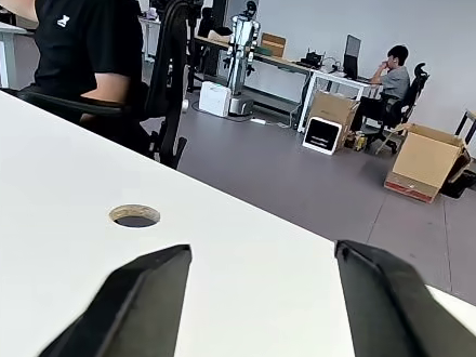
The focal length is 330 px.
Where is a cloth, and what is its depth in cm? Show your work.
Position in the image: (89, 34)
Edge pixels: (37, 30), (141, 30)
Size in the image = 141 - 37 = 104 px
True size ≈ 27.2 cm
Depth = focal length * true size / size in the image = 330 * 27.2 / 104 = 86.3 cm
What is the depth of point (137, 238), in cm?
32.6
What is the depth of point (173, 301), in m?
0.088
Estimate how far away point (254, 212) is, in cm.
41.6
